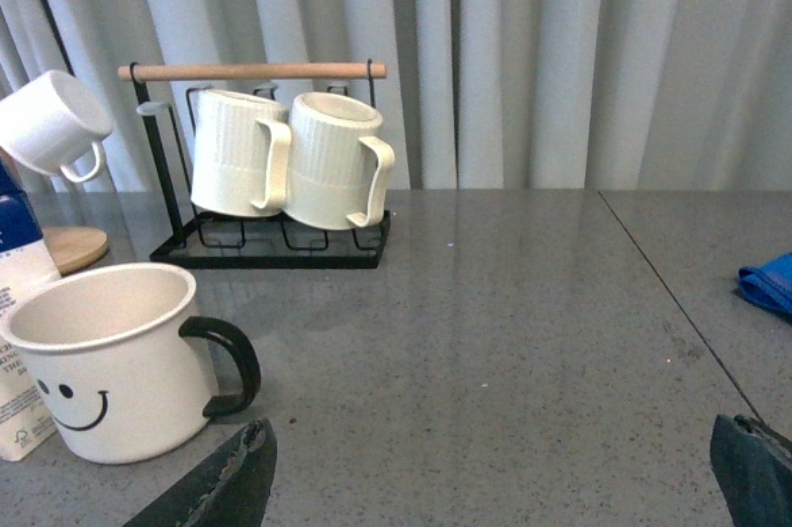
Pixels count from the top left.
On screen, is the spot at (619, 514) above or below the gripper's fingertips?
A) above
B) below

B)

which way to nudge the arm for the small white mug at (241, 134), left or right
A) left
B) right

A)

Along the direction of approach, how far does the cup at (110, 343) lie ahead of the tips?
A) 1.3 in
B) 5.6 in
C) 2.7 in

B)

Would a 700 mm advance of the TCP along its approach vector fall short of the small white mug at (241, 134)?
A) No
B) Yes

A)

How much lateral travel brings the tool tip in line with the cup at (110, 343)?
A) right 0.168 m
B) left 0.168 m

B)

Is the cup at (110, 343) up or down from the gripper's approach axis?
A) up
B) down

B)

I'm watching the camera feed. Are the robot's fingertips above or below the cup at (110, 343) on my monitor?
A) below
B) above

A)

